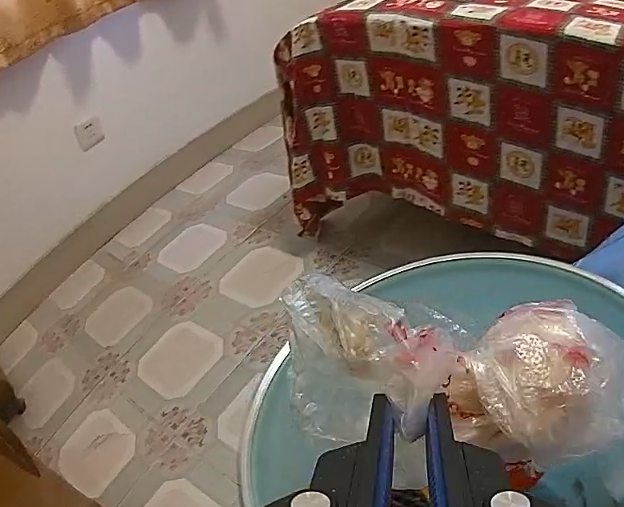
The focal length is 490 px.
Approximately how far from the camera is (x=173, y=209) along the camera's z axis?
1651 millimetres

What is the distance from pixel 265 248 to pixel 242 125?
77.7 cm

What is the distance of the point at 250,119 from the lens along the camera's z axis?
6.371 feet

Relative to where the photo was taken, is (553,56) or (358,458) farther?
(553,56)

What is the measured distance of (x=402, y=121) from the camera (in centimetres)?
91.1

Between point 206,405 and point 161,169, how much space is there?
0.996 m

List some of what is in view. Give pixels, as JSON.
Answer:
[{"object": "crumpled clear plastic bag", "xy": [536, 395]}]

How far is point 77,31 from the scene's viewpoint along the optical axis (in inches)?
48.34

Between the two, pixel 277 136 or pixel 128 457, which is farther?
pixel 277 136

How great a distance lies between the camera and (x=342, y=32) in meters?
0.870

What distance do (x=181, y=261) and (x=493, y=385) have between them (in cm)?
134.9

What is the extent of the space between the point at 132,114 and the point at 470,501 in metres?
1.701

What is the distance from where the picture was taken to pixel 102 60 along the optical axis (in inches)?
55.33

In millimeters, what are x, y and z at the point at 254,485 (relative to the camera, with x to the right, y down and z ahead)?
(-29, 101, 201)

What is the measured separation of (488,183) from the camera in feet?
2.824

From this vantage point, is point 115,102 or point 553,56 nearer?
point 553,56

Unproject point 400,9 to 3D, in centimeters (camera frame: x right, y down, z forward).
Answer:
(13.9, -43.7, 79.3)

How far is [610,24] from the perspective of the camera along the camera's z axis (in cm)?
58.2
